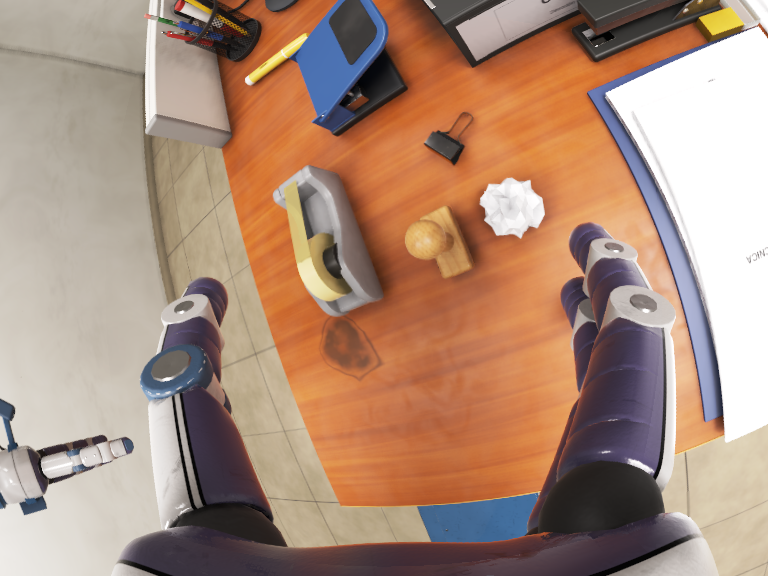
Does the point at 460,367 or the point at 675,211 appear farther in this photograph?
the point at 460,367

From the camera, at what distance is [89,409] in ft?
4.239

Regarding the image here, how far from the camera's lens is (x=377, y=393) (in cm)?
38.1

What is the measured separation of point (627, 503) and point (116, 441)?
0.376m

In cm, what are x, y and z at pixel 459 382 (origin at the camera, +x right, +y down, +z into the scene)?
(7.4, 9.2, 33.2)

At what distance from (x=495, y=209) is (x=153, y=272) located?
7.355 feet

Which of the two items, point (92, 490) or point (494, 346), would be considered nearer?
point (494, 346)

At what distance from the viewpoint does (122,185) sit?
1847mm

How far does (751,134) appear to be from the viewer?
158 mm

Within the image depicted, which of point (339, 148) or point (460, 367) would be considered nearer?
point (460, 367)

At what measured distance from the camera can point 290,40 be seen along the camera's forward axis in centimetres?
40.8

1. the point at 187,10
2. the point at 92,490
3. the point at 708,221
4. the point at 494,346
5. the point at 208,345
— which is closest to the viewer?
the point at 208,345

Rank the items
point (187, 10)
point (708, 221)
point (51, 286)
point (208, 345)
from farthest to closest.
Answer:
point (51, 286) > point (187, 10) > point (708, 221) > point (208, 345)

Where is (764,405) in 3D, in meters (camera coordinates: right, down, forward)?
(0.328, 0.101, 0.165)

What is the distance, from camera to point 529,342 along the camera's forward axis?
296mm

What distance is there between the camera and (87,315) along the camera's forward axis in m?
1.452

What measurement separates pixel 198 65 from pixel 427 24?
0.388 meters

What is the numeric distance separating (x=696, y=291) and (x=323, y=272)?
1.098 feet

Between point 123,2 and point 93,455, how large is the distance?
290.4cm

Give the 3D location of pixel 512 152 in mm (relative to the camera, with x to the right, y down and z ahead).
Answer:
(115, -122, 289)

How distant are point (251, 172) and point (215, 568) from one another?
498mm

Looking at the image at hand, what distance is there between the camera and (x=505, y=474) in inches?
12.33

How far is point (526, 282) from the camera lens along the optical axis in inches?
11.58
